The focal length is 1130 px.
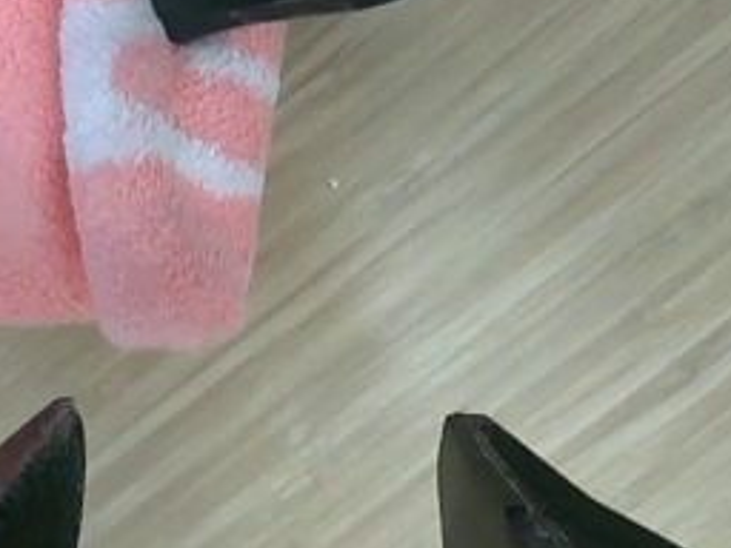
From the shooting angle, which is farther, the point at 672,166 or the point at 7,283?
the point at 672,166

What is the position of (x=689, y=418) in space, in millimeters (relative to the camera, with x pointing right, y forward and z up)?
(74, 261, -33)

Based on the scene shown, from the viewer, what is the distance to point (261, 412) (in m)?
0.249

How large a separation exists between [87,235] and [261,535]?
0.085 metres

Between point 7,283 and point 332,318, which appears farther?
point 332,318

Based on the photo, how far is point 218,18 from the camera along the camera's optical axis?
194mm

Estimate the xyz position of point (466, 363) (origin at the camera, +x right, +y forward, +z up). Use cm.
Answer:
(2.2, 25.3, -2.0)

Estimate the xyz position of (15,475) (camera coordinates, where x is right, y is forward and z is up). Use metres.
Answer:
(-0.037, 0.115, -0.021)

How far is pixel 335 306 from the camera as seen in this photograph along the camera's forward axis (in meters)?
0.247

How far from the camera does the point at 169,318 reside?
0.716 feet

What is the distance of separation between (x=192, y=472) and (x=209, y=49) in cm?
9.6

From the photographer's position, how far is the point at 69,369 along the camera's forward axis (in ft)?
0.796

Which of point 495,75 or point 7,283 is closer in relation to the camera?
point 7,283

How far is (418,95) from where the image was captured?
24.1cm

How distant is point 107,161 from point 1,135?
25mm

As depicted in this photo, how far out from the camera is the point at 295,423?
0.822 ft

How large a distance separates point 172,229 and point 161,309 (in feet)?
0.057

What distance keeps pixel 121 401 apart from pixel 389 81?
0.091m

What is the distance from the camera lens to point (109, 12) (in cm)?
20.4

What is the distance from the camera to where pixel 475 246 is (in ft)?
0.814

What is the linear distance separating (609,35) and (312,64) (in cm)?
6.4
